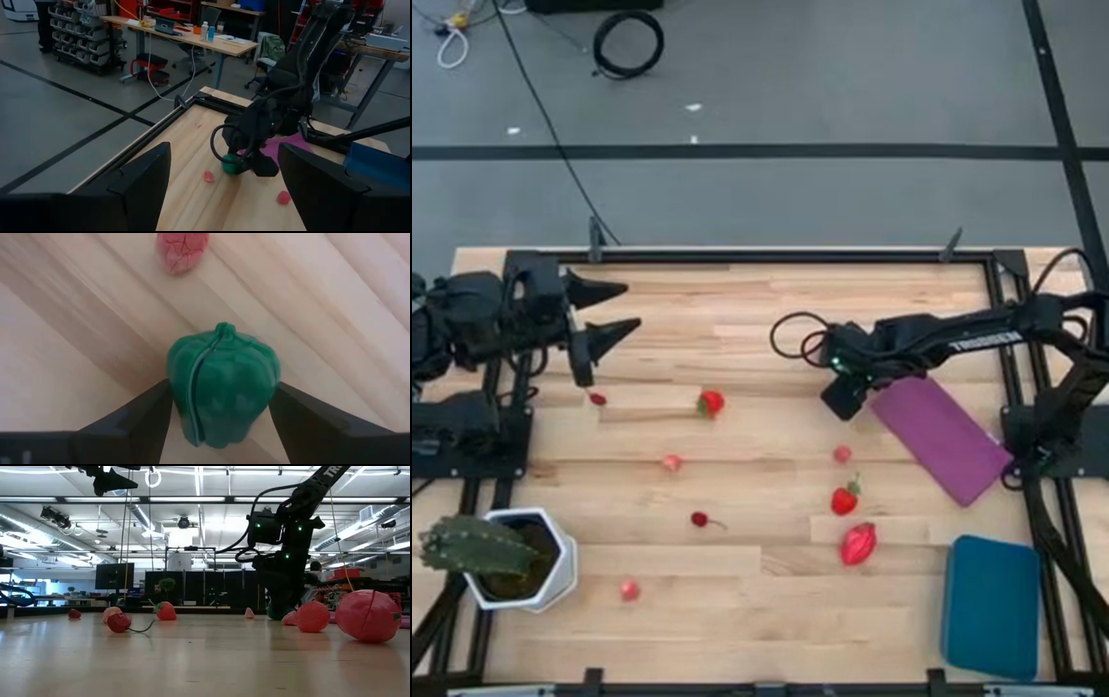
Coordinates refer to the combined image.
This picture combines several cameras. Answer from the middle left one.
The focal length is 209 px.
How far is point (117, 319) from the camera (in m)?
0.11
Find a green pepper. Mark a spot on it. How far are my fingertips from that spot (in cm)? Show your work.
Where the fingertips would meet: at (223, 384), depth ≈ 10.9 cm
Green pepper: at (221, 393), depth ≈ 8.2 cm
Forward = object depth - fingertip depth = 8.2 - 10.9 = -2.7 cm
Right of the fingertips ≈ -0.3 cm
Down from the fingertips ≈ -0.1 cm
Total distance = sqrt(forward^2 + right^2 + down^2) = sqrt((-2.7)^2 + (-0.3)^2 + (-0.1)^2) = 2.7 cm
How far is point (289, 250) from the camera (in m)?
0.12
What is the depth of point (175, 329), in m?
0.12
